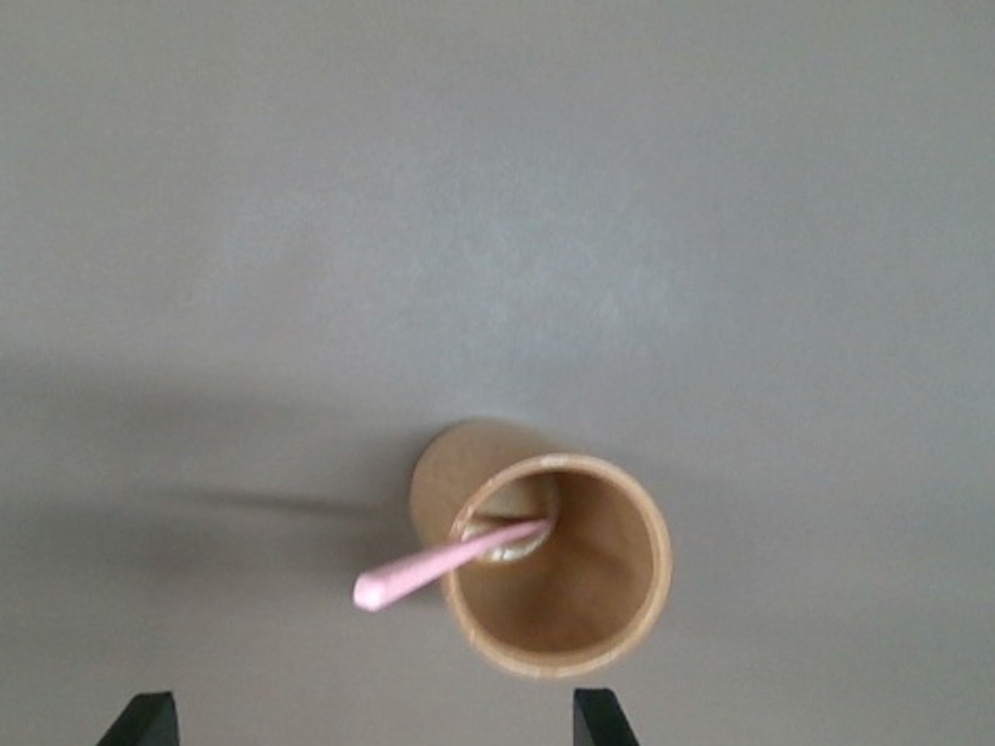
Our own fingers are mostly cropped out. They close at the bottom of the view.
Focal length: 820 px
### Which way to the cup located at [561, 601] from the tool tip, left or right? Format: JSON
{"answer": "right"}

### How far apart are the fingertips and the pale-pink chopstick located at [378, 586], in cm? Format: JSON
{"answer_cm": 5.0}

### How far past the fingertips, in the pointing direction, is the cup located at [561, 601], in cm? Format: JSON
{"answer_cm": 17.2}

